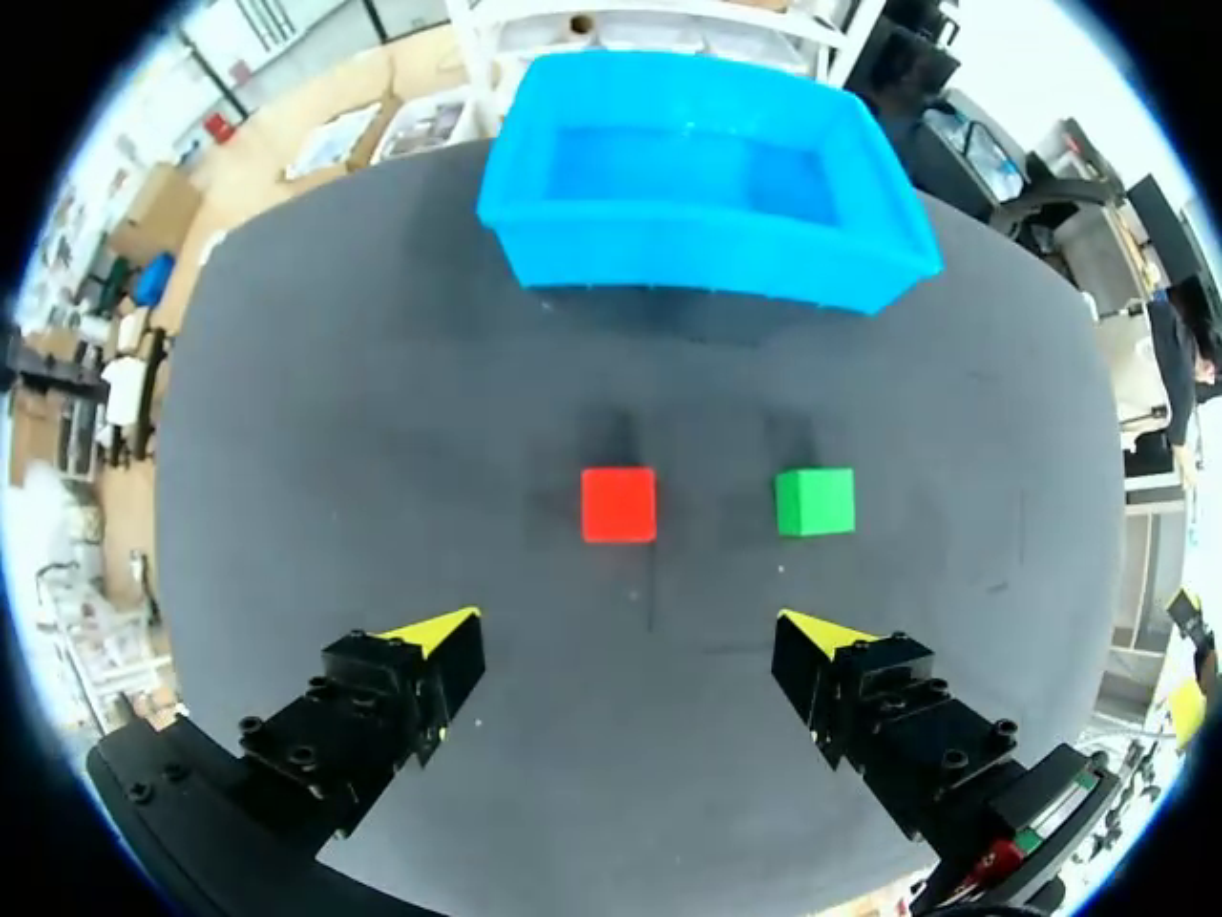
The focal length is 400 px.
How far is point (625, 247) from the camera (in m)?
0.170
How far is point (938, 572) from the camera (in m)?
0.199
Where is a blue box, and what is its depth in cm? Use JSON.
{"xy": [642, 170], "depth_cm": 21.6}
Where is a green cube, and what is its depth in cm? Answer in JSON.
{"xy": [816, 505], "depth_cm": 17.1}
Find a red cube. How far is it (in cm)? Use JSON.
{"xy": [617, 495], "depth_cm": 16.8}
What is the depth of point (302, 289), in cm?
20.0
